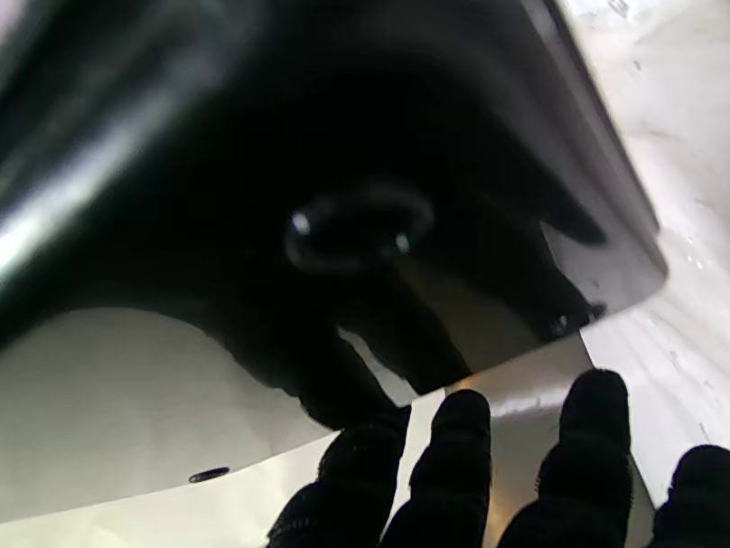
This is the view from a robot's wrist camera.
Tell me how far into the scene point (253, 516) sits, measured from the camera. A rough figure will do.
Answer:
55 cm
how far apart point (687, 344) and point (93, 540)
A rough figure will do.
Answer:
65 cm
Which has the larger depth value, point (680, 81) or point (93, 540)?
Answer:
point (93, 540)
Is point (687, 344) farther from the camera than point (165, 524), or is it the other way around?
Answer:
point (165, 524)
Which of the two, point (291, 491) or point (586, 38), is further from the camera?
Answer:
point (291, 491)
